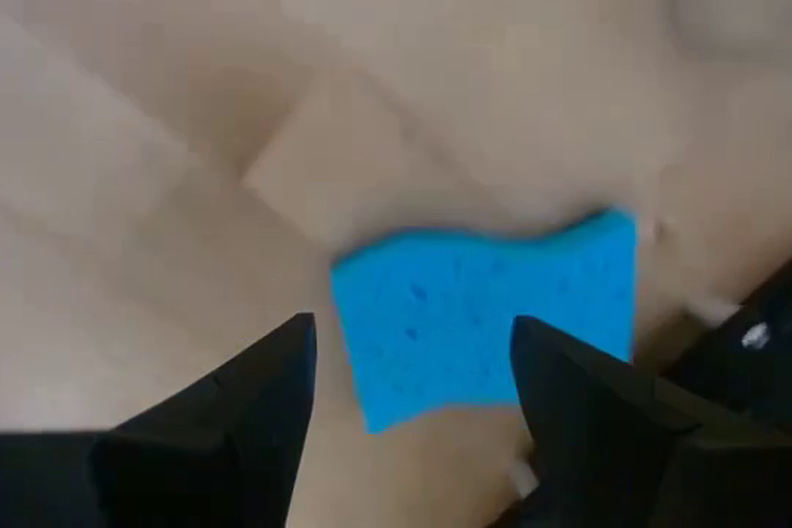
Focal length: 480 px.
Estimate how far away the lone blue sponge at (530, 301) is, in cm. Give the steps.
Physical span ≈ 9.5 cm
Edge pixels: (344, 341), (634, 279)
Apparent span = √((634 − 344)² + (341 − 279)²) = 297 px
Depth = focal length × physical span ÷ apparent span = 480 × 9.5 ÷ 297 = 15.4 cm
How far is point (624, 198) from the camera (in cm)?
16.4
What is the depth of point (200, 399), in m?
0.068
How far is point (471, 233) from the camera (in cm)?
15.9
